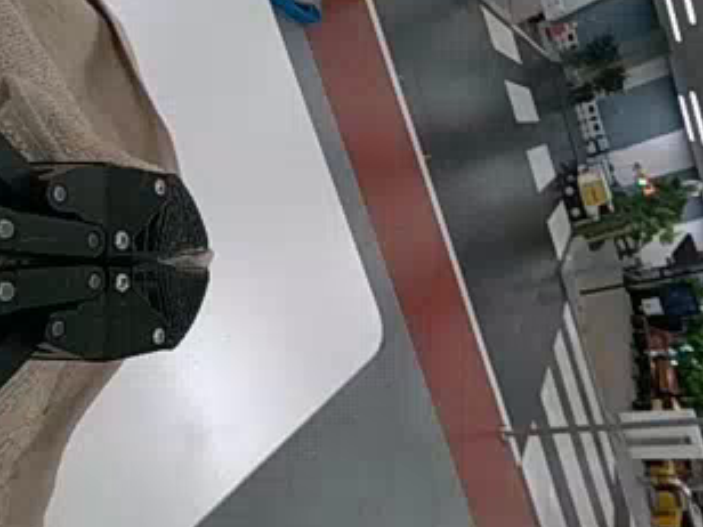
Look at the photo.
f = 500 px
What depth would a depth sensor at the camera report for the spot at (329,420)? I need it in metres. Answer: 1.76 metres
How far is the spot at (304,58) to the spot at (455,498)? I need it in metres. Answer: 2.18 metres
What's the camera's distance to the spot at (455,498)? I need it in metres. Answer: 2.39 metres
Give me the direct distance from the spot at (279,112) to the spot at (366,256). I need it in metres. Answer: 1.73 metres
